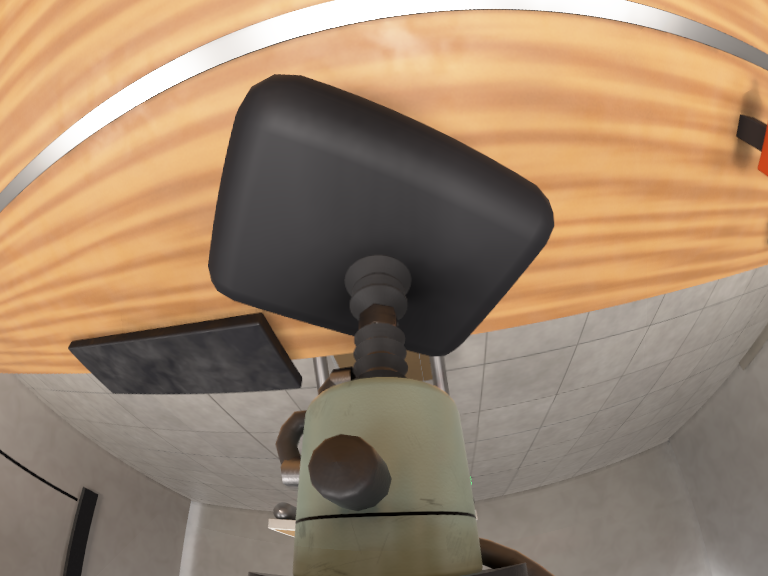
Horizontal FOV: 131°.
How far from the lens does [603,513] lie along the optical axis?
11.823 feet

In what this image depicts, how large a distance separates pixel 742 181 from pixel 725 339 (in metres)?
3.34

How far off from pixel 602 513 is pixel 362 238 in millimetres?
6042

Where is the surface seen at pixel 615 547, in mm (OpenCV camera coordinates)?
(3513, 3938, 3115)

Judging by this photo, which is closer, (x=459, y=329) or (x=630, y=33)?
(x=459, y=329)

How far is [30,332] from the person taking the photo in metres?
0.43

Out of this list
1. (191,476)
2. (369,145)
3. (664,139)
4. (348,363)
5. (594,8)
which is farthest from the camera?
(191,476)

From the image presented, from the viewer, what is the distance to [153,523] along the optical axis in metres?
3.62

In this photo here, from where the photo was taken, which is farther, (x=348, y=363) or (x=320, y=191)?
(x=348, y=363)

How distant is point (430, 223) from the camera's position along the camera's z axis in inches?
4.32

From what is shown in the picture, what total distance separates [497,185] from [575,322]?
1.85m

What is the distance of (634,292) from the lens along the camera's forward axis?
408 mm

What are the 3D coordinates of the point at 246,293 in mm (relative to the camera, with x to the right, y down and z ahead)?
(-55, 2, 127)

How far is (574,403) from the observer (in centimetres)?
230.5

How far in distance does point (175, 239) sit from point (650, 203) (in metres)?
0.56

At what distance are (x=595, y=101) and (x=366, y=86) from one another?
0.22 m

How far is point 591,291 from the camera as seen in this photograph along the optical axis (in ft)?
1.32

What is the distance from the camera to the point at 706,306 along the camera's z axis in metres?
1.65

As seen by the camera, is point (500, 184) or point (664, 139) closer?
point (500, 184)

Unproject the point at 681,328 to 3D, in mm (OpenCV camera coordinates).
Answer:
(2208, 301, 1784)

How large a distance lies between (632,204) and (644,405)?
142.09 inches

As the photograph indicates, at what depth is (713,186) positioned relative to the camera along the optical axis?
28.5cm

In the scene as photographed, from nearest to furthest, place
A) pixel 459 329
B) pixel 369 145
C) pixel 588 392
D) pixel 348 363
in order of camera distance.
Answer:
pixel 369 145 → pixel 459 329 → pixel 348 363 → pixel 588 392
